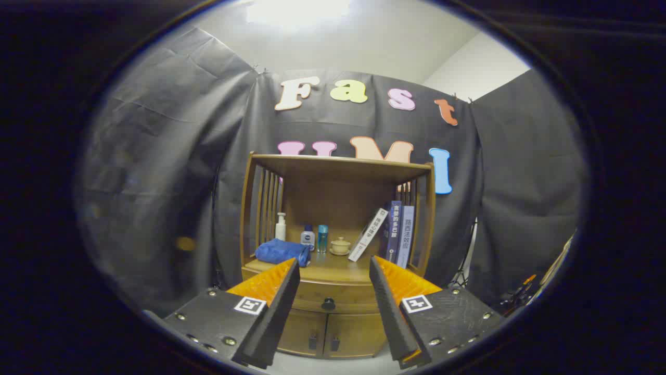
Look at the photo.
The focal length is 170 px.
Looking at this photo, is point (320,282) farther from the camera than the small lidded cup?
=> No.
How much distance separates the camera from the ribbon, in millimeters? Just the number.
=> Not found.
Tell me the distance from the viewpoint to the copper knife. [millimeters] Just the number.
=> Not in view.
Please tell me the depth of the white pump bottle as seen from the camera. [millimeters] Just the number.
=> 674
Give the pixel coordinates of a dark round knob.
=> (328,303)
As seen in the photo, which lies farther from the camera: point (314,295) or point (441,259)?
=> point (441,259)
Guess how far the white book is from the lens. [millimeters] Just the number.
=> 599
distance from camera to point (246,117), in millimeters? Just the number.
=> 790
